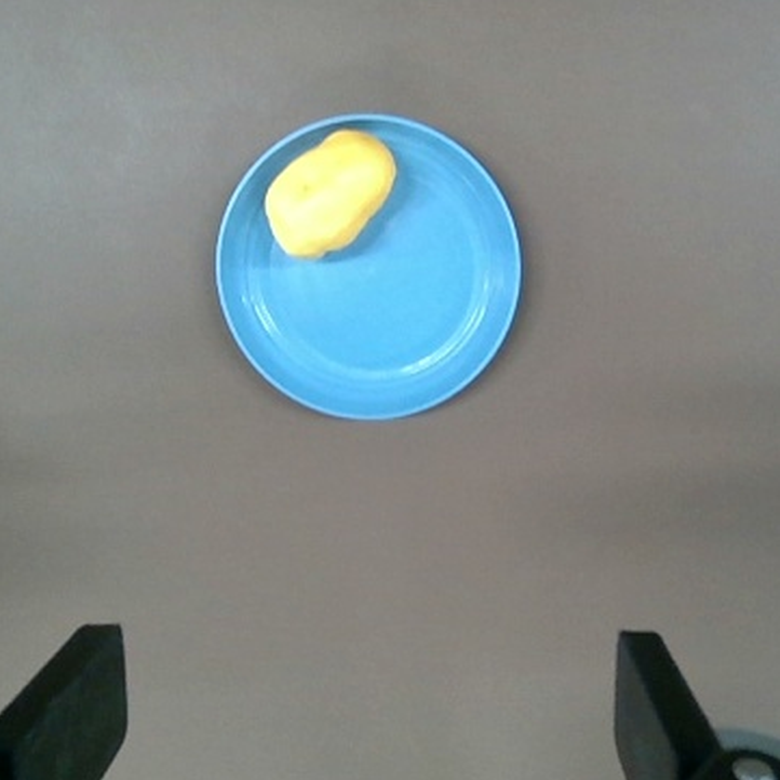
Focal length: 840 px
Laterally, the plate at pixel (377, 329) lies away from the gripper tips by 1 inch to the left.
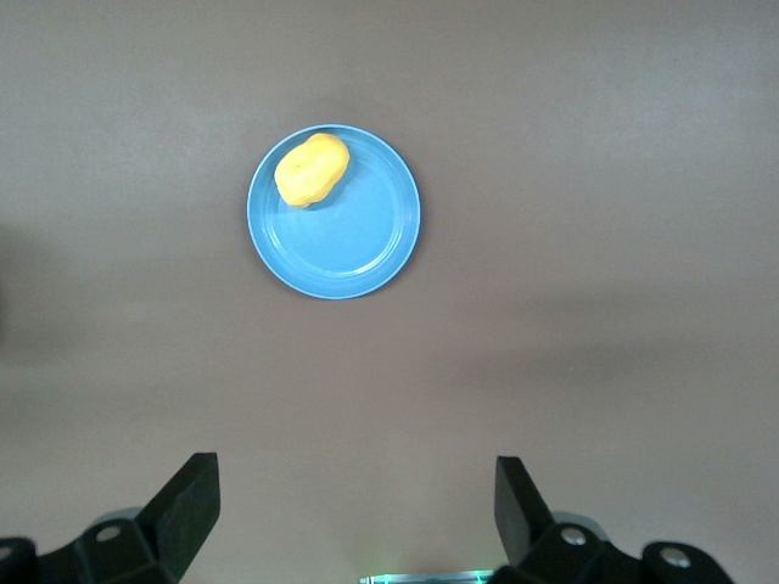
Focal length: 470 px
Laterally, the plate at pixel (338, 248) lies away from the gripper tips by 2 inches to the left.
